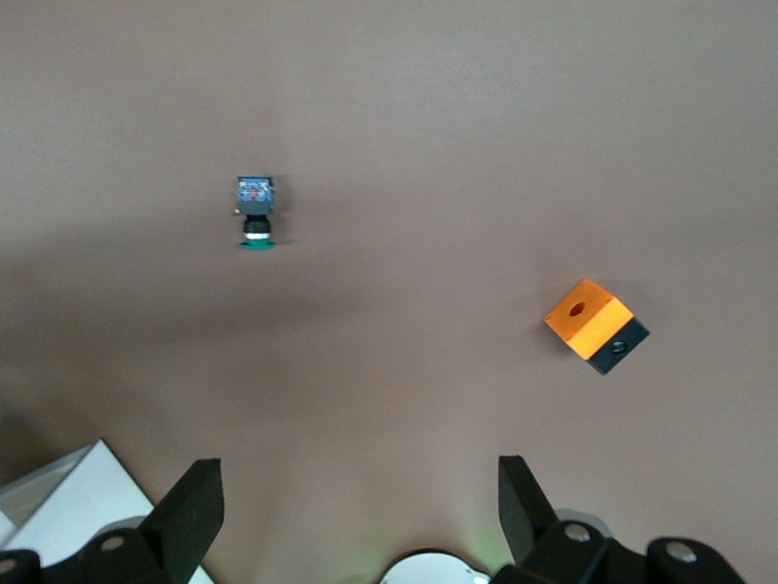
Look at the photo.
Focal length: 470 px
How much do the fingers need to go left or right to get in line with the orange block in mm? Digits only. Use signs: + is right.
235
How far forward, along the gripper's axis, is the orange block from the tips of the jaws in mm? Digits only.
357
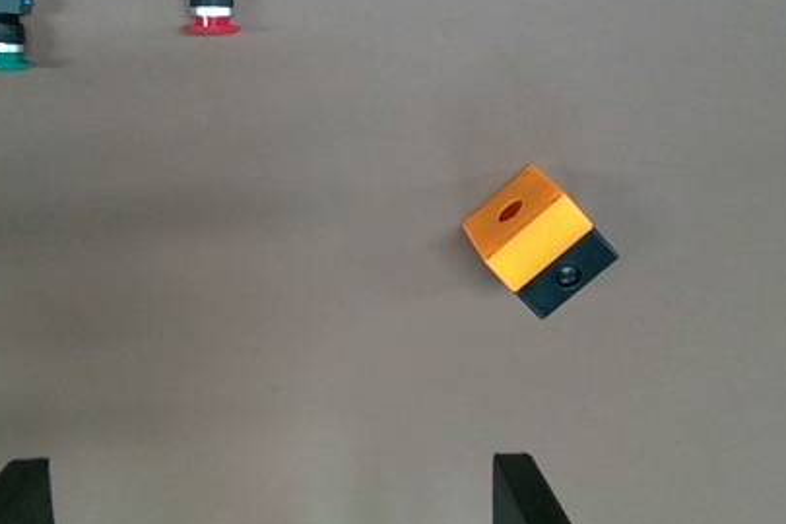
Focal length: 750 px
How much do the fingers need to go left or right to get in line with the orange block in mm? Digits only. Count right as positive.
155
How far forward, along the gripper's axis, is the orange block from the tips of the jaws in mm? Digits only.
356
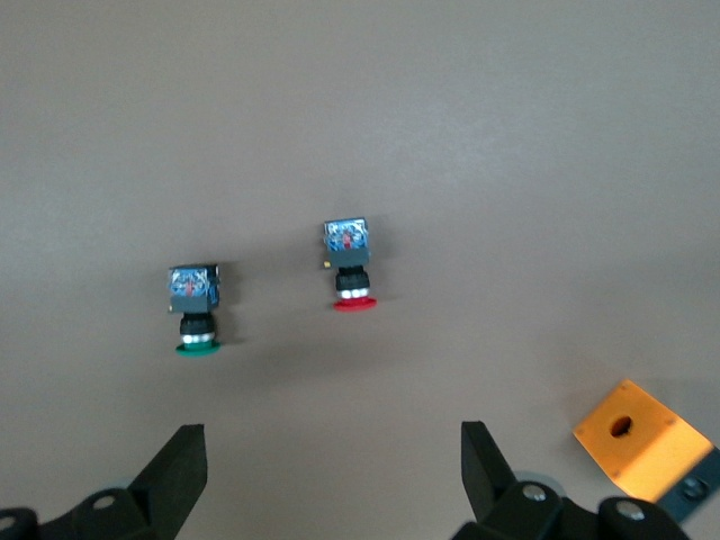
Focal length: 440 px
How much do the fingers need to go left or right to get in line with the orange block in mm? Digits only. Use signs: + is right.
231
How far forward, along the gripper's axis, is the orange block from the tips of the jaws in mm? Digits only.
166
